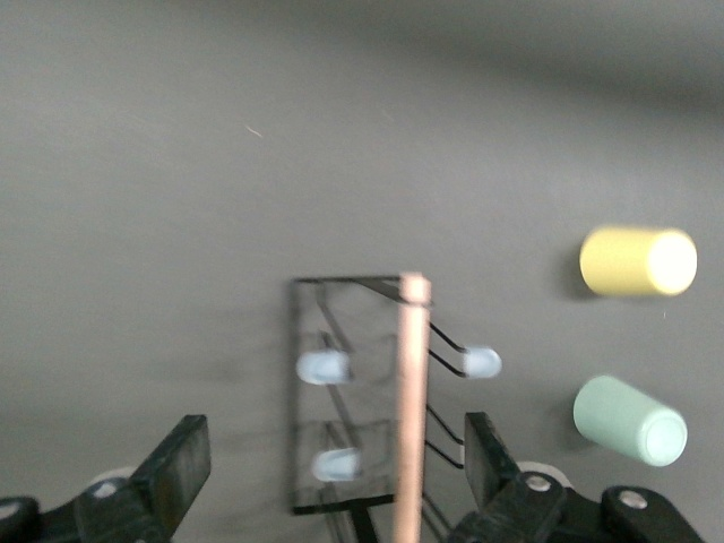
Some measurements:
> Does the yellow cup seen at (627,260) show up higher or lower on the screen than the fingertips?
The yellow cup seen at (627,260) is higher in the photo.
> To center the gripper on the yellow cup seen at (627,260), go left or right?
To bring the tool in line with the yellow cup seen at (627,260), nudge it right.
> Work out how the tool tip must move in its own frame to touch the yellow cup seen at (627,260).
The fingertips will meet the yellow cup seen at (627,260) after a gripper-frame move of 0.266 m right, 0.054 m up and 0.268 m forward.
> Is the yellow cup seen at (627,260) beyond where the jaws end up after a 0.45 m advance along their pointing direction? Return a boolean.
False
